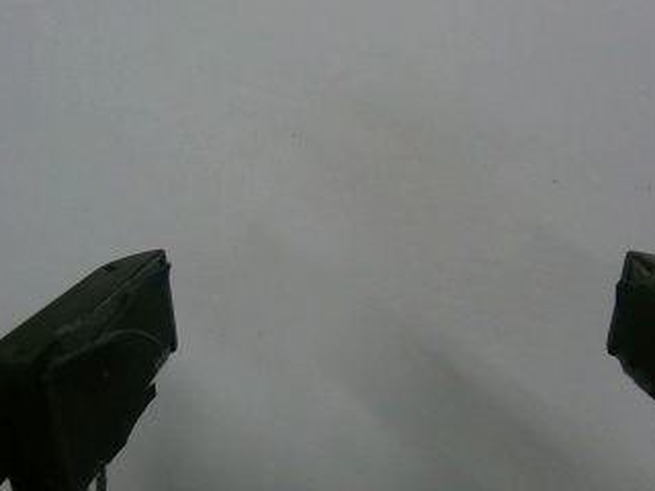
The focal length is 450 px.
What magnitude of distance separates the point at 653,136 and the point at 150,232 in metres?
0.20

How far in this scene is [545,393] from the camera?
0.450ft

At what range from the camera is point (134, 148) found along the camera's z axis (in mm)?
189

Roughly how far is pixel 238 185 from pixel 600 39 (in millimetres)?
172

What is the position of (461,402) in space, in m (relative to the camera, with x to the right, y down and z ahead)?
(0.042, 0.050, 0.139)

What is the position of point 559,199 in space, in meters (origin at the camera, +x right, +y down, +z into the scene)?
(0.087, -0.017, 0.162)

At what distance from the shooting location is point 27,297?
0.17m

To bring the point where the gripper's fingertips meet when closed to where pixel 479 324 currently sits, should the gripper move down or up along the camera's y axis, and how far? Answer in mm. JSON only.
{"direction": "down", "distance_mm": 20}

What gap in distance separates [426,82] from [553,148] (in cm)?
6.0

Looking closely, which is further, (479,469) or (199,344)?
(199,344)

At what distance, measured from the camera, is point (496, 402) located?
5.42 inches

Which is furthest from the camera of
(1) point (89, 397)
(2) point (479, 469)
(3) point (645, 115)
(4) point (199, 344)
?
(3) point (645, 115)

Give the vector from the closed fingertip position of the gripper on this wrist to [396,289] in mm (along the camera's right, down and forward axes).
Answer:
(10, 9, 43)

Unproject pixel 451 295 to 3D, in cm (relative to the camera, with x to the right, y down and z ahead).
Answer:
(4.3, 1.7, 15.2)

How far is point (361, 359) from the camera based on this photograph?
0.15 metres

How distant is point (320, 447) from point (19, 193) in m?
0.15

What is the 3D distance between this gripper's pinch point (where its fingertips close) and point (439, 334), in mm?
48

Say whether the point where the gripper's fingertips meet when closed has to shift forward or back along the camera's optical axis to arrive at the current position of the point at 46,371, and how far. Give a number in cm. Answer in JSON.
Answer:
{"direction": "back", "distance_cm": 5.3}

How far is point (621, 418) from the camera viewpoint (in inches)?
5.23

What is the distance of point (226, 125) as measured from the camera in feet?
0.62

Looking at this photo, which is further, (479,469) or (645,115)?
(645,115)

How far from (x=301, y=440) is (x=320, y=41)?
0.17 metres

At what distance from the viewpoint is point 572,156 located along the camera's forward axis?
0.555ft

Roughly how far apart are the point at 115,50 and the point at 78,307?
7.47 inches

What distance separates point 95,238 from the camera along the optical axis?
0.17 m

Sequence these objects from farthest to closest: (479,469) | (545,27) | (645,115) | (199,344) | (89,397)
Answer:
1. (545,27)
2. (645,115)
3. (199,344)
4. (479,469)
5. (89,397)

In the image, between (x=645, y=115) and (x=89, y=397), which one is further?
(x=645, y=115)
